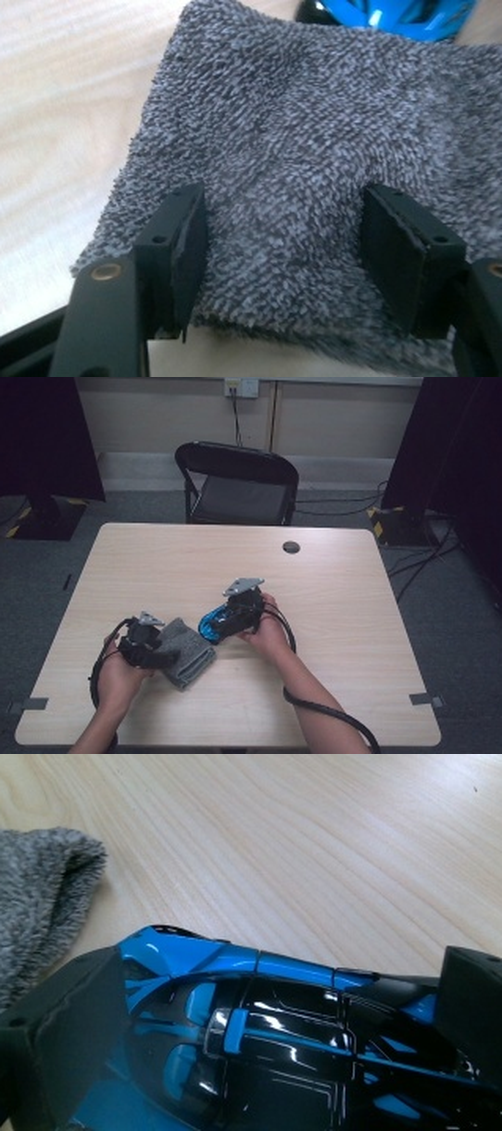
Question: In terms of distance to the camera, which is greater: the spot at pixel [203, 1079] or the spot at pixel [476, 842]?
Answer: Looks like the spot at pixel [476, 842].

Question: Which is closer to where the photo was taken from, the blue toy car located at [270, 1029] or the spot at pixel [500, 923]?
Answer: The blue toy car located at [270, 1029].

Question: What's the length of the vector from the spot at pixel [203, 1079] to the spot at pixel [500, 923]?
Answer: My estimate is 5.6 inches.

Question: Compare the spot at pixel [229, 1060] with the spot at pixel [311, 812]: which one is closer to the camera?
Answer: The spot at pixel [229, 1060] is nearer the lens.

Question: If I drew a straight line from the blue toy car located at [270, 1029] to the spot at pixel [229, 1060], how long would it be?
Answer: The distance is about 0.5 inches.

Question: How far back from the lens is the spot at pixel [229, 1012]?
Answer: The camera is 3.5 inches from the spot at pixel [229, 1012].

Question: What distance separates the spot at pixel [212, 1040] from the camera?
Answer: I'd say 3.3 inches.

